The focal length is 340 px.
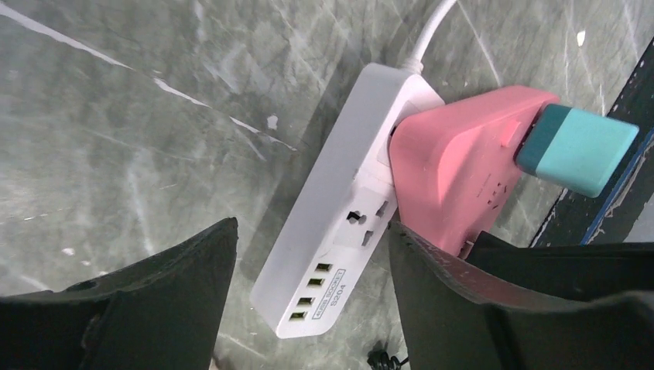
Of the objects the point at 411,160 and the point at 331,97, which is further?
the point at 331,97

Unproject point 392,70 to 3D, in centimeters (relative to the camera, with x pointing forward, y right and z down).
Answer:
(17.2, 3.4, -5.9)

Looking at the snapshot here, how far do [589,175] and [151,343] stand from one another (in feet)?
0.71

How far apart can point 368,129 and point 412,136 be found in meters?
0.02

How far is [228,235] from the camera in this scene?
0.14 metres

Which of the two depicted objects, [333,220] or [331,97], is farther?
[331,97]

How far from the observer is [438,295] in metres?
0.09

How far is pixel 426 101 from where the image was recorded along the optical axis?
0.576ft

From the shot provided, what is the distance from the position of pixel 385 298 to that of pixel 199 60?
207 millimetres

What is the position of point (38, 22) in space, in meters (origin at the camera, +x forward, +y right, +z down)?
(0.146, -0.127, -0.072)

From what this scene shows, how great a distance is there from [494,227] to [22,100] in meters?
0.32

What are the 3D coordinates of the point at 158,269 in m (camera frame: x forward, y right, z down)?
(0.087, -0.044, 0.022)

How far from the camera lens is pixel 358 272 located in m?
0.20

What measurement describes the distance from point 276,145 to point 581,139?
0.17m

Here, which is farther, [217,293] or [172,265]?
[217,293]

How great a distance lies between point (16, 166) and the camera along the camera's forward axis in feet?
0.52

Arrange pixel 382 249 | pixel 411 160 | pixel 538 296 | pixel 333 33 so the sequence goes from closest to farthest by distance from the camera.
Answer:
pixel 538 296
pixel 411 160
pixel 333 33
pixel 382 249

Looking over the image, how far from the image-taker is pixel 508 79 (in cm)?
24.1

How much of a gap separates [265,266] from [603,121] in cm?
20.4

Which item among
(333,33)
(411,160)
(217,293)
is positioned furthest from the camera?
(333,33)

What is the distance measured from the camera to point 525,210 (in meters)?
0.28

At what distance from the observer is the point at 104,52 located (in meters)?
0.16

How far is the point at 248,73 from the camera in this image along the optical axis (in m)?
0.18
